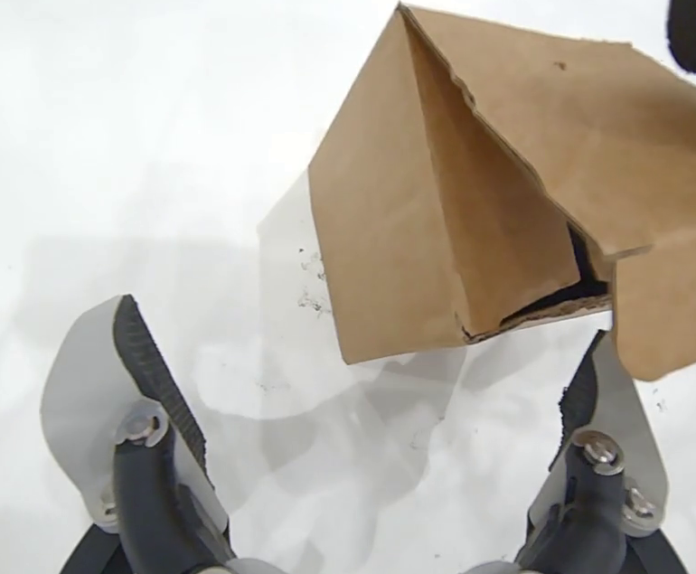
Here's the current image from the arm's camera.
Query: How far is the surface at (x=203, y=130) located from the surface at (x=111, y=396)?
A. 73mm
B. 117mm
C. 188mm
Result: B
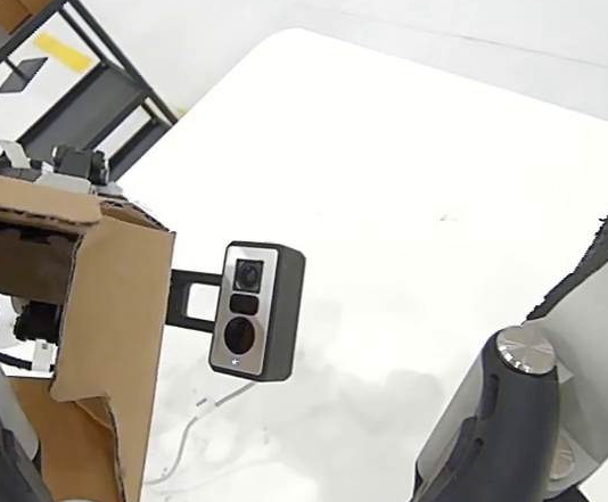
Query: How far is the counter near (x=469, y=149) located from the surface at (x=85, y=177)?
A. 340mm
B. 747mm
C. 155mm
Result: A
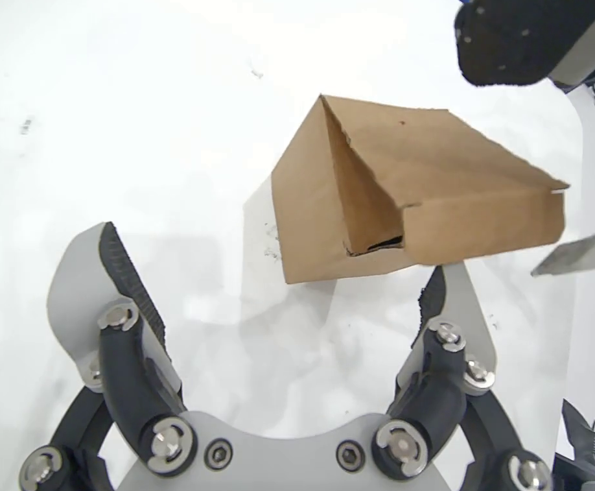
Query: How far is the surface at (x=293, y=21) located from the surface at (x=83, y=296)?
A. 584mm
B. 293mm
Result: B
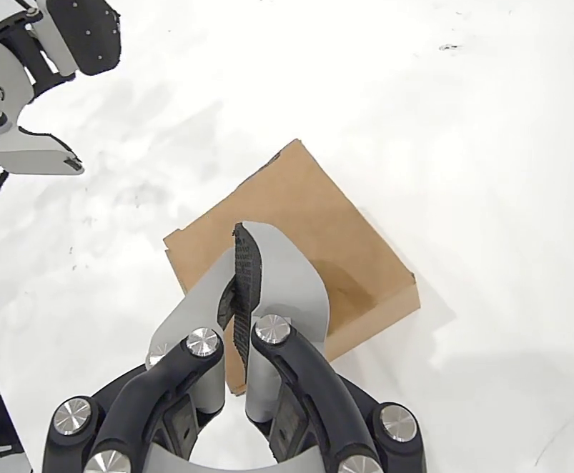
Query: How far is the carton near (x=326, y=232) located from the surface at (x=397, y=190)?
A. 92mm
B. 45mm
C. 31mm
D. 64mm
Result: A
